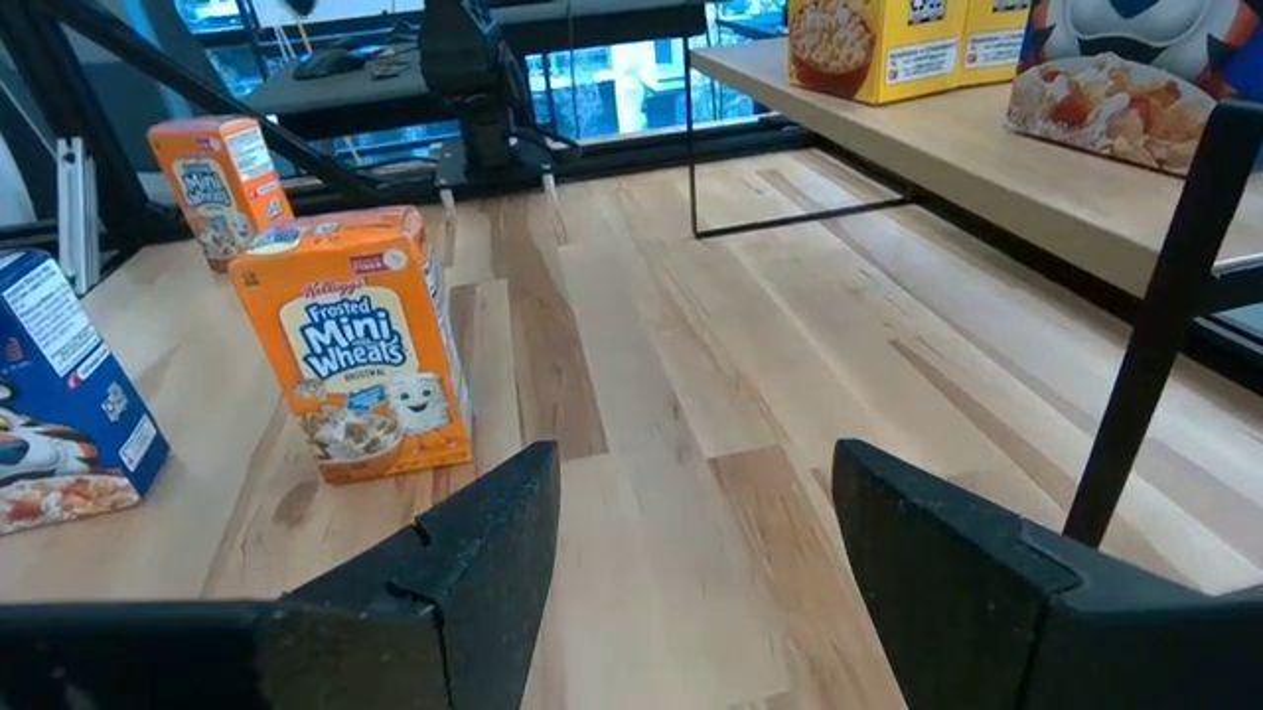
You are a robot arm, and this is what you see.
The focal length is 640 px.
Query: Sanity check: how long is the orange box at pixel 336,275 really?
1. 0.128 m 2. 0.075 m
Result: 1
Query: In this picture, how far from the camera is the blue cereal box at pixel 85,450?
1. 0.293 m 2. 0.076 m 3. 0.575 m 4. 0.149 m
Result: 1
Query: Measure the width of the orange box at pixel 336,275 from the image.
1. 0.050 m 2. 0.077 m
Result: 2
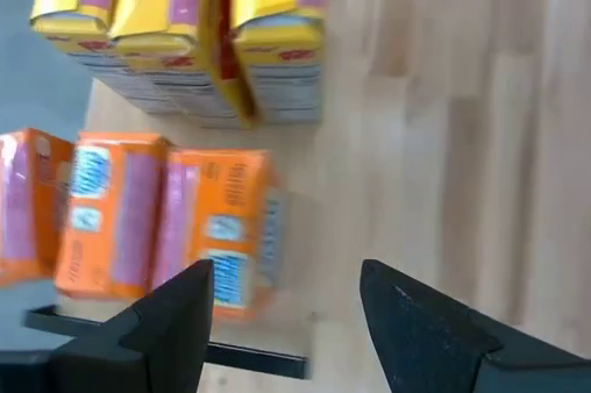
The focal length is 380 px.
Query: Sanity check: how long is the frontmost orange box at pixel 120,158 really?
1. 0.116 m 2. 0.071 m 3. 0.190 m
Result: 2
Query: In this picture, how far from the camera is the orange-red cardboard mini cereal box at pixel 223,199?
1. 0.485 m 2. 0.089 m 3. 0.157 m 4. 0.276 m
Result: 3
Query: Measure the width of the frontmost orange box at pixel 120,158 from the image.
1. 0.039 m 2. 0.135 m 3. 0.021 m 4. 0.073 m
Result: 1
